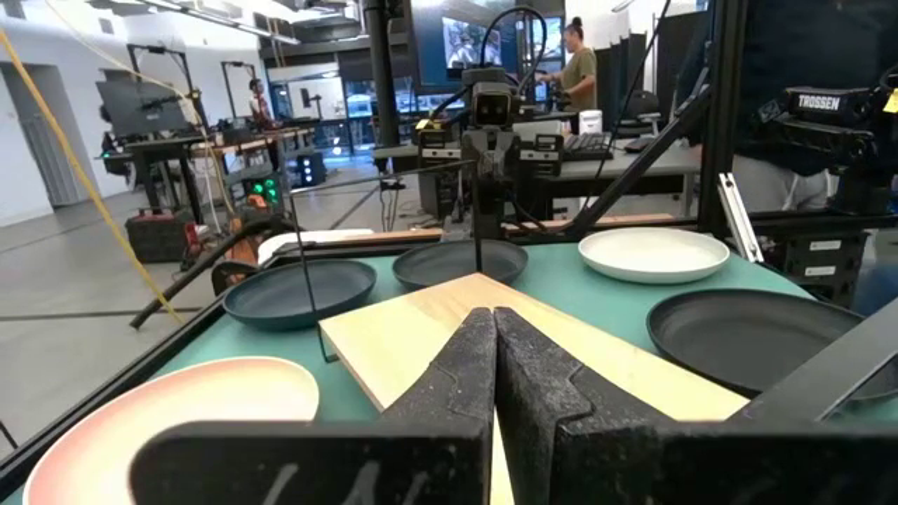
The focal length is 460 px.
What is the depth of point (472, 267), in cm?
66.8
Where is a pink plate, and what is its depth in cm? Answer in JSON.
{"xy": [242, 387], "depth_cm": 41.5}
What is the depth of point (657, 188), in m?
1.005
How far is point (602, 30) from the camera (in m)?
4.743
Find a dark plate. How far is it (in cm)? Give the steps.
Pixel: (267, 302)
Edges: (227, 311), (375, 278)
Apparent size = √((375 - 227)² + (311 - 278)²) = 152 px
Actual size ≈ 18.8 cm
Depth = focal length × actual size / apparent size = 460 × 18.8 / 152 = 56.9 cm
